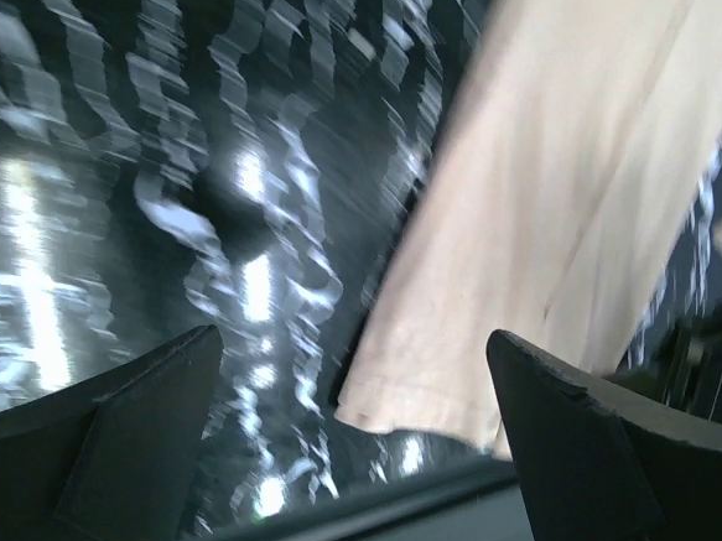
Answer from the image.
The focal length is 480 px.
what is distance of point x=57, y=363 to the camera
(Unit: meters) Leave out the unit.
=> 0.213
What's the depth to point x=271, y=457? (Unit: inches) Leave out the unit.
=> 10.7
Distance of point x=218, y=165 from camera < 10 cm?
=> nope
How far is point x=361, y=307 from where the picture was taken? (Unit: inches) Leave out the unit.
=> 10.7
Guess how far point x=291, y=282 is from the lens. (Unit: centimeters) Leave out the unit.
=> 25.1
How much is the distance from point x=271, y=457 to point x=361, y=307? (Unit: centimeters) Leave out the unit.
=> 9.9
